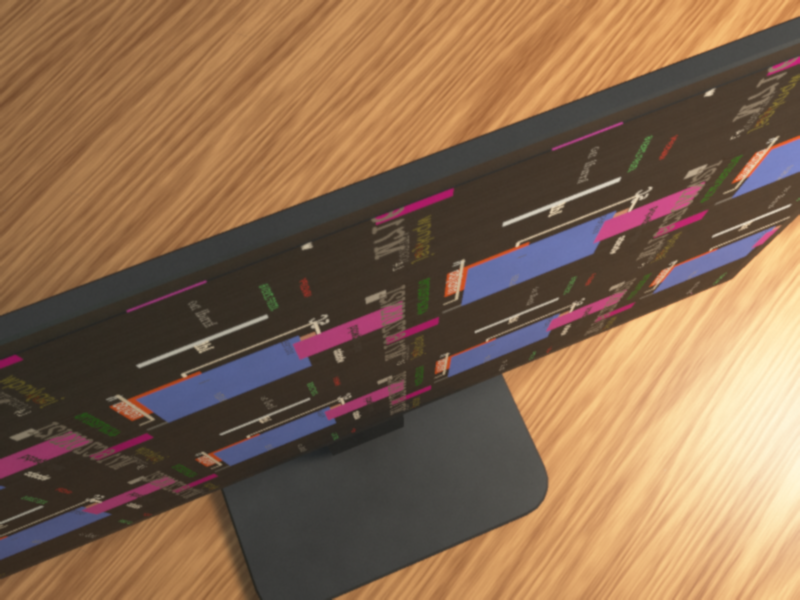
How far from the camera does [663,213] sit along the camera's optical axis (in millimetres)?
352

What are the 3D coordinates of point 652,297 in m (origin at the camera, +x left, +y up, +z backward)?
(-0.147, 0.001, -0.502)

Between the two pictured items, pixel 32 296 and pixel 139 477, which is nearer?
pixel 139 477

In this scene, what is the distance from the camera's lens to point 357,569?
59.6cm

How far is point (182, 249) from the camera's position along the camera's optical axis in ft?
0.752

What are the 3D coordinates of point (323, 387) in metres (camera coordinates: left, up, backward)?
(0.035, -0.039, -0.390)

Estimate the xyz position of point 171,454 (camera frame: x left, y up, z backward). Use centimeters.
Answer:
(10.3, -7.0, -39.2)

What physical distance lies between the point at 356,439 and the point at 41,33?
45.6 cm

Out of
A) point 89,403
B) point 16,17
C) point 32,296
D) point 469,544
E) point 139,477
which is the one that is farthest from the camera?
point 16,17

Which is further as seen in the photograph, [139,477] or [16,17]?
[16,17]

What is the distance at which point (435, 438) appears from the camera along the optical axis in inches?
24.56

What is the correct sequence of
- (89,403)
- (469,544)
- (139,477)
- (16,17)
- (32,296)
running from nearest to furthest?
(89,403) < (139,477) < (469,544) < (32,296) < (16,17)

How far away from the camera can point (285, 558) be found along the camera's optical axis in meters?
0.598

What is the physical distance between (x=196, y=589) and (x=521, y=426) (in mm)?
256

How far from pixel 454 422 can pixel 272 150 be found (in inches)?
10.59

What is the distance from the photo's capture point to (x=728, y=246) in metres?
0.458

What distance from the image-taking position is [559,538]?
0.611 m

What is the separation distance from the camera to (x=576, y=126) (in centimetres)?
24.1

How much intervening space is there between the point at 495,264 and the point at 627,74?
469 mm

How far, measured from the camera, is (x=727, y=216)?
1.307 feet

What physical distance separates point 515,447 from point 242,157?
319 mm

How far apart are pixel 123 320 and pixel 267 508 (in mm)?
398

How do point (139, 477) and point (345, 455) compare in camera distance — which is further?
point (345, 455)
